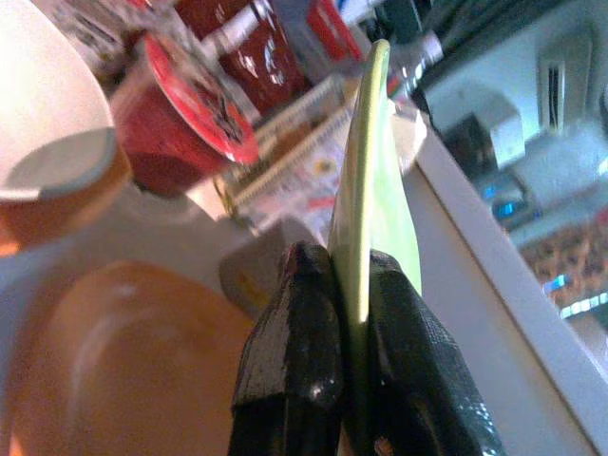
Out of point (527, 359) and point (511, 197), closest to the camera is point (527, 359).
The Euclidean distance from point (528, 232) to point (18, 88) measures 0.576 meters.
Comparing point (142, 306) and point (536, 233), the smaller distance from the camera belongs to point (142, 306).
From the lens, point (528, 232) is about 0.533 meters away.
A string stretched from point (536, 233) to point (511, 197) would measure 0.061 meters.
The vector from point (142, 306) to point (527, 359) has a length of 0.360 meters.
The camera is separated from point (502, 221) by 0.534 meters.
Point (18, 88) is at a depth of 0.214 meters.
